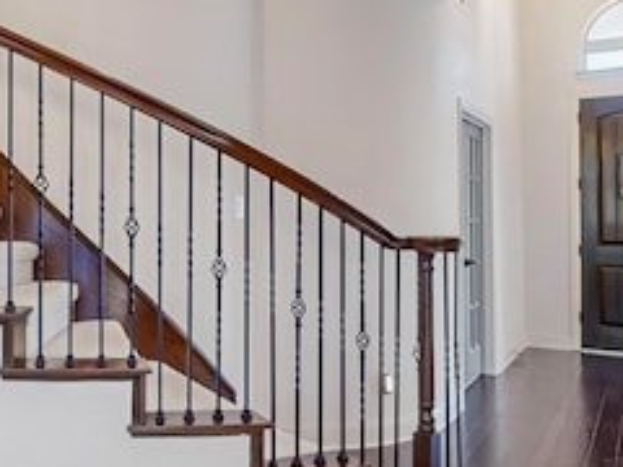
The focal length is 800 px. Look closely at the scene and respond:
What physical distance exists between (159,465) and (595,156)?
6.09 meters

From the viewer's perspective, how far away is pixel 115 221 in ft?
11.9

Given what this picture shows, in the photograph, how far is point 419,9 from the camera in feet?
15.6

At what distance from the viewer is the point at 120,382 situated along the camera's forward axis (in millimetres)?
2407

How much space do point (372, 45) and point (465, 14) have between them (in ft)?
5.29

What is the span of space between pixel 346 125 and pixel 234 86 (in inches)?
27.2

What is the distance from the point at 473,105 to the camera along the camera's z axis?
601 cm

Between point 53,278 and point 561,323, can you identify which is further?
point 561,323

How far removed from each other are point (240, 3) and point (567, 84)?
14.9ft

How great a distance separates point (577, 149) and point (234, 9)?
15.1 ft

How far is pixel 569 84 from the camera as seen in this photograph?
25.4ft

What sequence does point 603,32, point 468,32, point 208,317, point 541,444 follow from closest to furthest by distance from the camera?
point 208,317
point 541,444
point 468,32
point 603,32

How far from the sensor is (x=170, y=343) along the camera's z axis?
11.9ft

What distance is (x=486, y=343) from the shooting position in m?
6.50

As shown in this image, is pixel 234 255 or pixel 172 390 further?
pixel 234 255

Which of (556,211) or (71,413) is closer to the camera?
(71,413)

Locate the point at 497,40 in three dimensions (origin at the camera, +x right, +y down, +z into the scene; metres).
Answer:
(1.42, -1.57, 6.93)

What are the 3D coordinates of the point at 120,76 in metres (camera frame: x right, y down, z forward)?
(-0.89, -0.73, 3.60)

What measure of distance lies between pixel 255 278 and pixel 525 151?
4.52m

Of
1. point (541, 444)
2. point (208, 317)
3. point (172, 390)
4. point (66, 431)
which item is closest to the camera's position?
point (66, 431)

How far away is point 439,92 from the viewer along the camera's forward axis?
507 centimetres

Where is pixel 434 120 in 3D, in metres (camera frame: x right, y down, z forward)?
(0.67, -0.67, 4.98)

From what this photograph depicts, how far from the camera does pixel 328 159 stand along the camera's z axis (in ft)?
14.1
